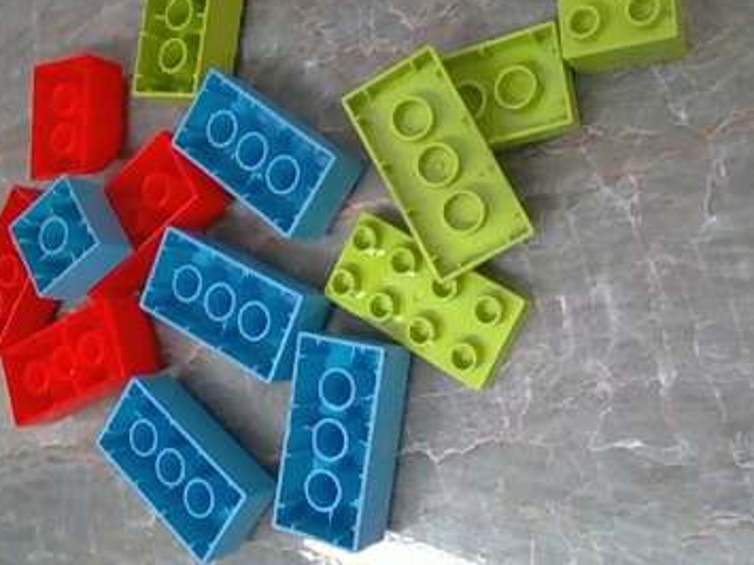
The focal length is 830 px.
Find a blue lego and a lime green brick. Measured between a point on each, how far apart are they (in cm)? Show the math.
Blue lego: at (266, 160), depth: about 28.0 cm
Lime green brick: at (459, 207), depth: about 24.8 cm
Gap in the image plane: about 6.4 cm
Depth gap = 28.0 - 24.8 = 3.2 cm
Total distance = sqrt(gap in the image plane^2 + depth gap^2) = sqrt(6.4^2 + 3.2^2) = 7.2 cm
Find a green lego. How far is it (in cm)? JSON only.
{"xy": [621, 18], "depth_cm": 22.8}
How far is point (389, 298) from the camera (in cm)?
26.4
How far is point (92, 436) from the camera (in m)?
0.340
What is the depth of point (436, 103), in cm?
25.0
